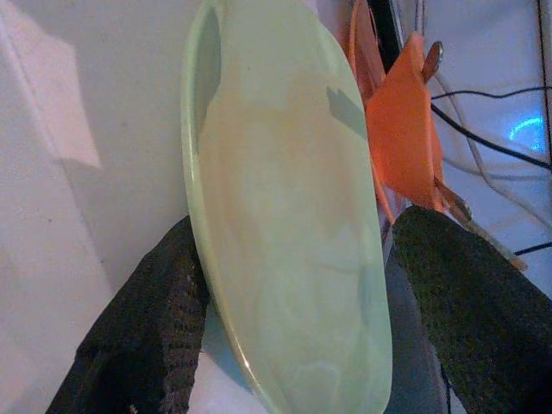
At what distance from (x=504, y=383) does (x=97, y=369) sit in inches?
2.75

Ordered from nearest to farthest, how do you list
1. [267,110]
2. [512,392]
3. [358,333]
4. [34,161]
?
[512,392], [34,161], [267,110], [358,333]

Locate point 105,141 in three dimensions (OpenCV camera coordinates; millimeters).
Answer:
(-46, -17, 92)

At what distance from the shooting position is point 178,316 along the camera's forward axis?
71mm

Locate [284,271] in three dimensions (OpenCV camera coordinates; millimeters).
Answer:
(2, 26, 139)

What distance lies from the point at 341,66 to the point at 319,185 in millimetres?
90

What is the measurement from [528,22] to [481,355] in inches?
20.94

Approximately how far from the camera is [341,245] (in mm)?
203

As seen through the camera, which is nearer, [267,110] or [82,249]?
[82,249]

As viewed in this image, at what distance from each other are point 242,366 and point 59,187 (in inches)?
2.45

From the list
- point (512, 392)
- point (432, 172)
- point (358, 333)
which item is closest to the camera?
point (512, 392)

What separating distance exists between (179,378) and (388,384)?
167 mm

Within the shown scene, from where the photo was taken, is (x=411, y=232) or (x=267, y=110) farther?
(x=267, y=110)

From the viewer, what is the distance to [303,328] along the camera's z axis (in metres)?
0.14

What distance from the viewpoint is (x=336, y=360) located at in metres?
0.17

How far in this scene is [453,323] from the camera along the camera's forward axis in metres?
0.07

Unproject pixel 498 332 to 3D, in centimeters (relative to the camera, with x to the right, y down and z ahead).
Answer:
(4.0, 2.3, 6.3)

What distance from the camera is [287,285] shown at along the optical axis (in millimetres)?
139

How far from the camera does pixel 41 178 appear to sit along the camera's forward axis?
86 mm

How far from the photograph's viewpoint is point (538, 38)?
1.439 ft

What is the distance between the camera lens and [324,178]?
0.19 metres

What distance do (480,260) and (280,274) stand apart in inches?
3.02
